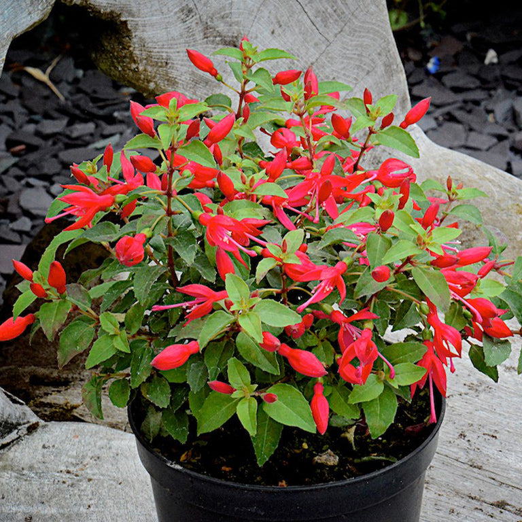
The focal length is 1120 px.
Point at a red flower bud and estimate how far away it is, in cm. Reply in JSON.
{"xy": [320, 408], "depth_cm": 57.7}
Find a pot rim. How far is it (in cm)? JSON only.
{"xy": [304, 486], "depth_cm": 59.9}
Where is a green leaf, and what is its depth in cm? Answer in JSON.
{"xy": [266, 437], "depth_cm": 59.3}
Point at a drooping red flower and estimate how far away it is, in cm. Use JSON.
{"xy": [196, 303], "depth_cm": 59.0}
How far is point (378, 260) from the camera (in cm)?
55.8
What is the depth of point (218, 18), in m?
0.882
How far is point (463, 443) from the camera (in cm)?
82.7
